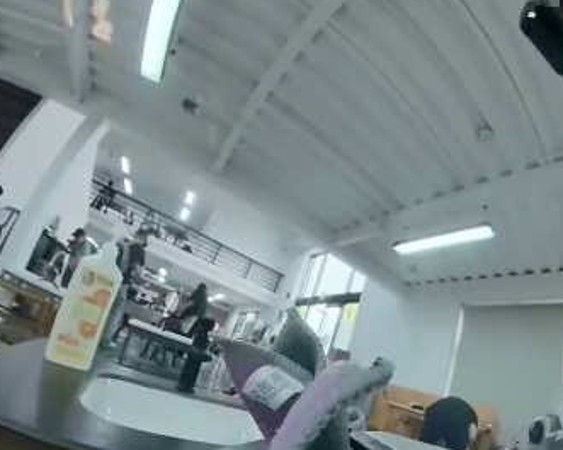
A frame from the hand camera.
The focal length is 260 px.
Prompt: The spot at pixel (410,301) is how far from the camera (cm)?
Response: 425.8

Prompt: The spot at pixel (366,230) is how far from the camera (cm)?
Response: 332.6

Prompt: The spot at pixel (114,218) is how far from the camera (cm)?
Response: 548.0

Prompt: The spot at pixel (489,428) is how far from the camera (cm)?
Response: 173.0

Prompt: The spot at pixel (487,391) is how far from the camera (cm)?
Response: 233.9

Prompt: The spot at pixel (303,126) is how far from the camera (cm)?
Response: 254.7

